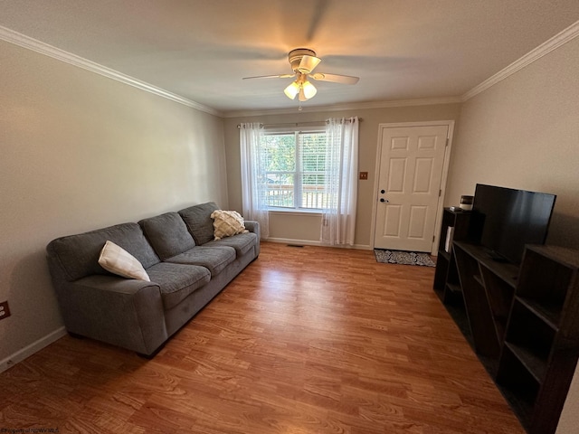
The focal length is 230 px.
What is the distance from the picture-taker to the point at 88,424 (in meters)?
1.33

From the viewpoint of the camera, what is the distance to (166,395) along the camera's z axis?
1.50 metres

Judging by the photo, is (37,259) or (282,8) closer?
(282,8)

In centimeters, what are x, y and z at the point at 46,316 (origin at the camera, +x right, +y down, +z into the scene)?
(-201, 82, 191)

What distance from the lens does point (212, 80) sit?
2.54 metres

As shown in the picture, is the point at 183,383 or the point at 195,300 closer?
the point at 183,383

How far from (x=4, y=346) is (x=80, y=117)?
1888mm

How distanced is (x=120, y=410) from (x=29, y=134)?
2.07 m

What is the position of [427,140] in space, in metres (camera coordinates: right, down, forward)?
(2.05, -1.14, 3.43)

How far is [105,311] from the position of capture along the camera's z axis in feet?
5.68

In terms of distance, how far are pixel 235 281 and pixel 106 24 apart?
2.61 metres

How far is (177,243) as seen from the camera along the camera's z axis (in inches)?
108

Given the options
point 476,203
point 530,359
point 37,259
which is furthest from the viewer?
point 476,203

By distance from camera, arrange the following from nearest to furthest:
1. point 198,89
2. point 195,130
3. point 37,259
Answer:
point 37,259
point 198,89
point 195,130

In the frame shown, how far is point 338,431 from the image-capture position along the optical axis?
4.25 ft

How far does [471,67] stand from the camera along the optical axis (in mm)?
2201

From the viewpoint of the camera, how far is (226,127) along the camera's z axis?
426cm

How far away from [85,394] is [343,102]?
13.7 feet

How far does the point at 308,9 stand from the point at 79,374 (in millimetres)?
2877

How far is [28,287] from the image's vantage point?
70.5 inches

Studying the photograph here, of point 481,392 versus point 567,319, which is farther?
point 481,392

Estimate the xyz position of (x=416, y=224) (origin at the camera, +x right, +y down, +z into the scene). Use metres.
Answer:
(2.04, 0.12, 3.71)

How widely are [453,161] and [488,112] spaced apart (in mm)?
884
